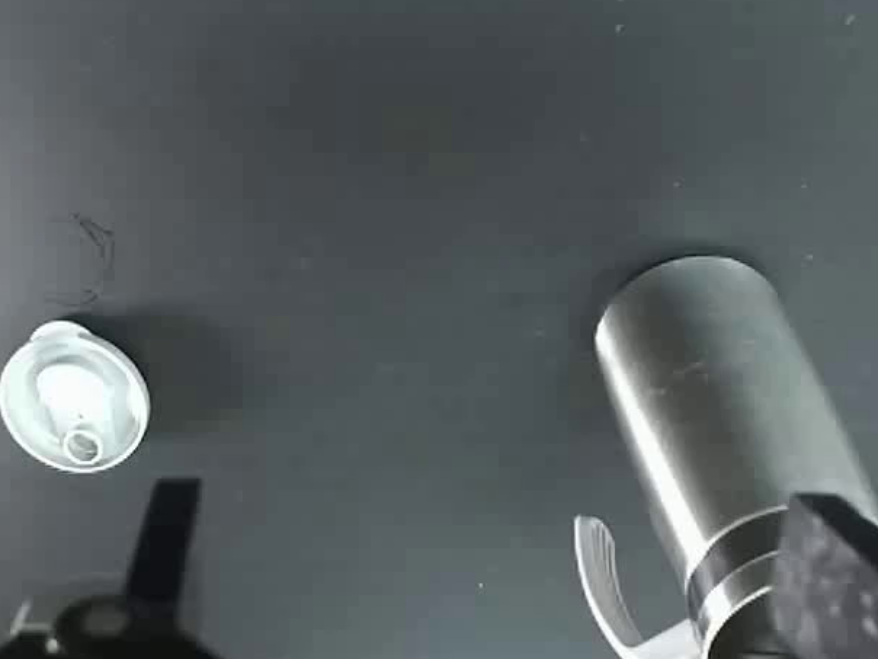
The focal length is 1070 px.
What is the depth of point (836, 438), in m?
0.443
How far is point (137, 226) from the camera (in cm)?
57.3
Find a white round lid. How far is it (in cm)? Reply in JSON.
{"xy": [74, 399], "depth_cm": 62.4}
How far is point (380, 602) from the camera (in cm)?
71.2
